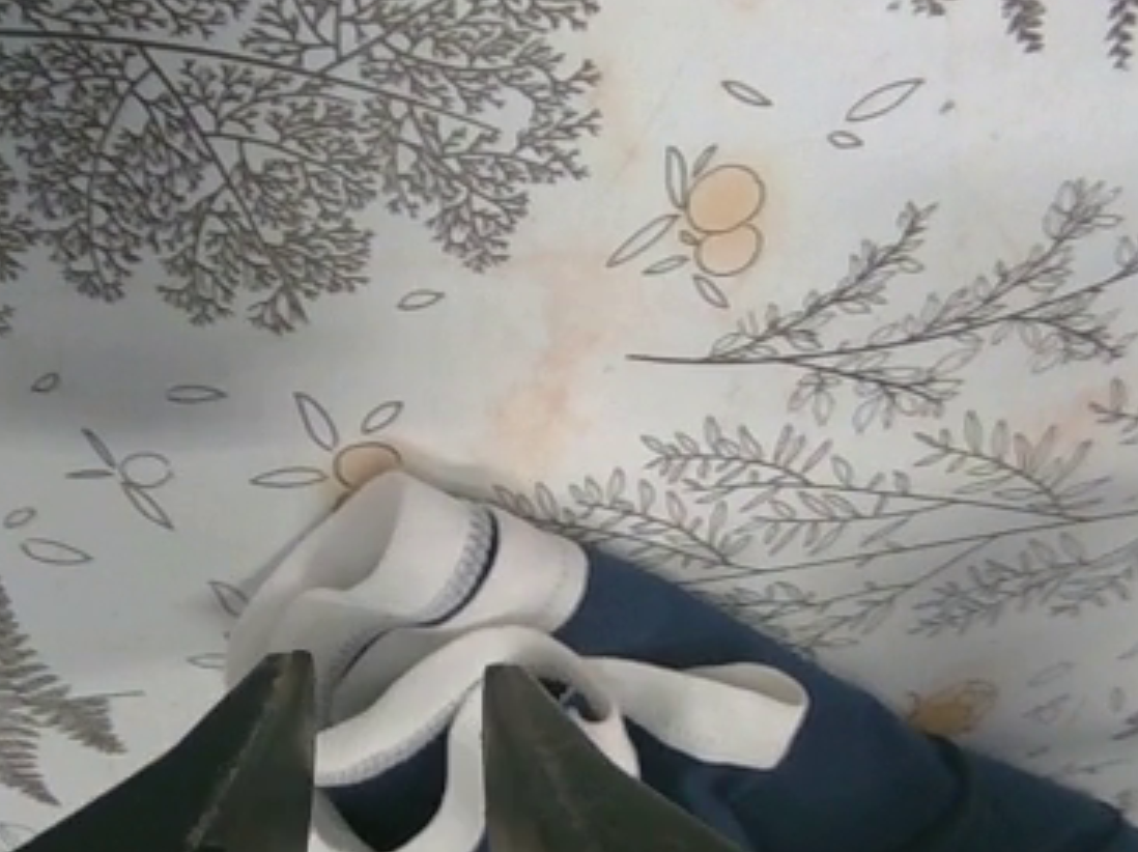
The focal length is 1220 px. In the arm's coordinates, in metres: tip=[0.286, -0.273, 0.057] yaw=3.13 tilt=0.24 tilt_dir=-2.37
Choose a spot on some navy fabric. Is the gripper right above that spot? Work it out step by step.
Navy fabric: at (875, 810)
Going straight down, the gripper lands at: (358, 518)
Gap right in the image ≈ 0.092 m
Gap up in the image ≈ -0.073 m
Image right, in the arm's axes = (cos(yaw), sin(yaw)) = (cos(3.13), sin(3.13)) = (-1.000, 0.012)
Image up, in the arm's axes = (-sin(yaw), cos(yaw)) = (-0.012, -1.000)
Move = gap right × image right + gap up × image up = 0.092 × (-1.000, 0.012) + (-0.073) × (-0.012, -1.000) = (-0.091, 0.074) m
New position = tip + move = (0.286, -0.273) + (-0.091, 0.074) = (0.195, -0.199) m
Length of the move = √((-0.091)² + 0.074²) = 0.117 m
Lined up (within 0.02 m)? 0.117 ≥ 0.02, so no
